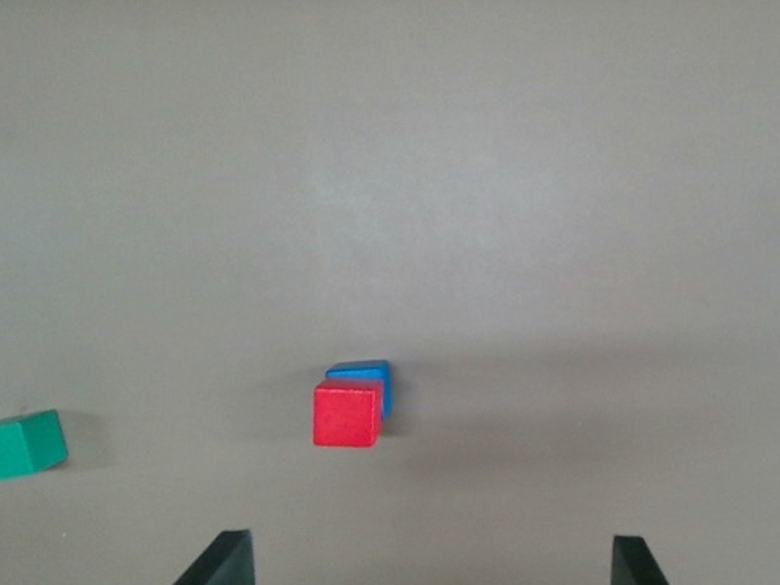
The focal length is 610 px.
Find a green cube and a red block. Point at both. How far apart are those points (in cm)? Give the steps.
Green cube: at (13, 448), depth ≈ 53.5 cm
Red block: at (345, 406), depth ≈ 48.9 cm
Difference in the image plane ≈ 30.9 cm
Depth difference = 53.5 - 48.9 = 4.6 cm
Total distance = √(difference in the image plane² + depth difference²) = √(30.9² + 4.6²) = 31.2 cm
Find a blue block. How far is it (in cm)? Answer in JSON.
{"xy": [364, 369], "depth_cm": 54.1}
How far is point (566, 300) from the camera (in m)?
0.583
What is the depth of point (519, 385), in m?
0.590
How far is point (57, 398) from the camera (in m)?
0.581
